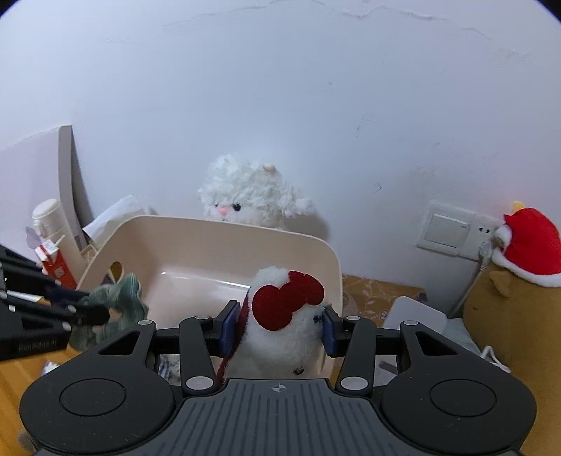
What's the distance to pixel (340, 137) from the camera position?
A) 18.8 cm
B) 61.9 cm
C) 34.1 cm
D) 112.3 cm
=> C
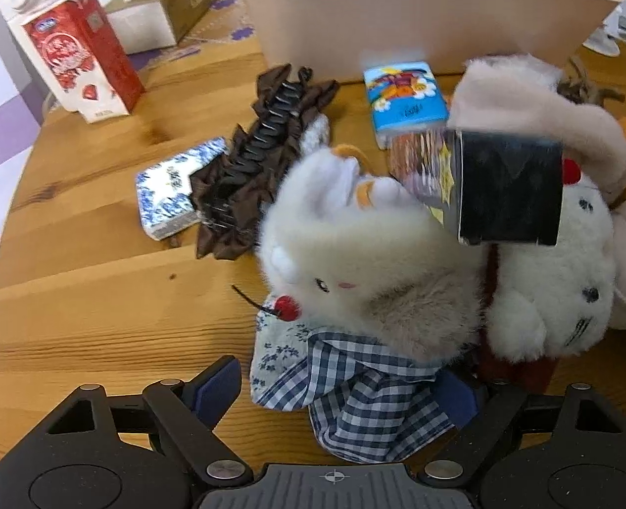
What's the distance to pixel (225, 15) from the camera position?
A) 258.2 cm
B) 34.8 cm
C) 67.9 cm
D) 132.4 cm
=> B
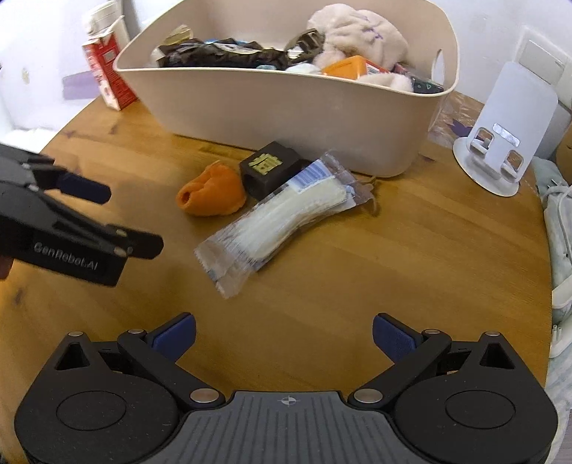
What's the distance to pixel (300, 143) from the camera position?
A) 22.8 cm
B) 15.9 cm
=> A
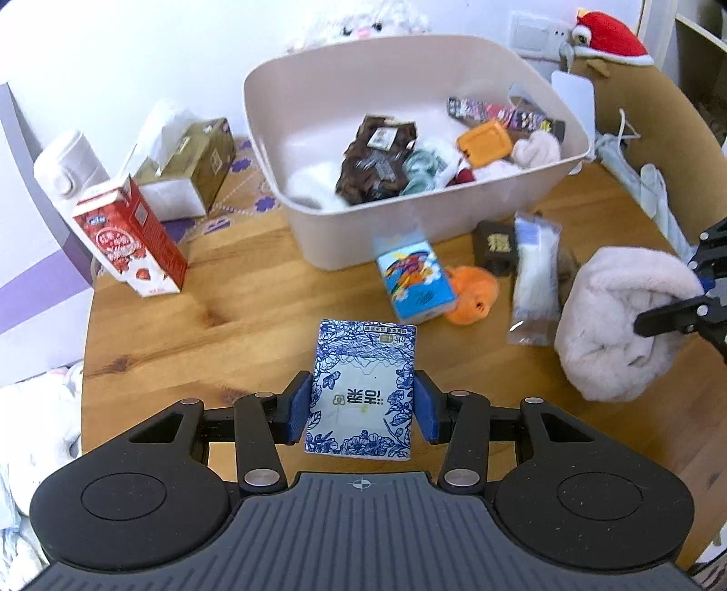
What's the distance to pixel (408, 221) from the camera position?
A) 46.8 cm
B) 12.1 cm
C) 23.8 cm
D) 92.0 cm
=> C
